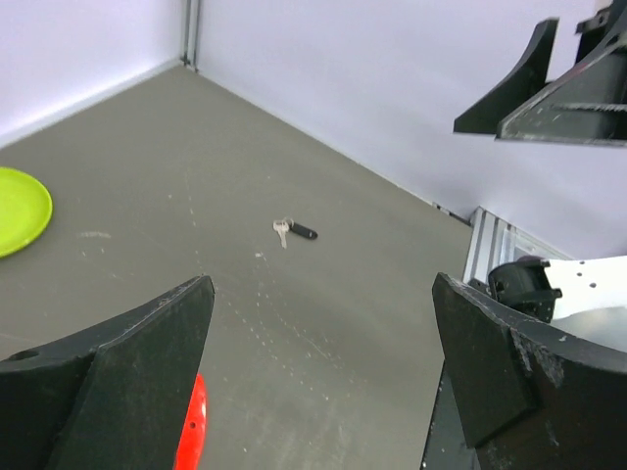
Depth to the spot at (383,166), please. Report lengths in inches. Use a full sentence.
From the lens, the spot at (383,166) is about 33.2 in away.
If I'm looking through this camera, how far away is the red tag at (191,435), in inches? Use a full sentence.
In this image, the depth of the red tag at (191,435) is roughly 15.4 in.
Depth reading at the spot at (321,199), in inches? Use a full sentence.
Looking through the camera, the spot at (321,199) is about 27.0 in away.
What's the distance between the red tag at (191,435) and the spot at (321,199), in inches? Use a full sentence.
The estimated distance from the spot at (321,199) to the red tag at (191,435) is 16.6 in.
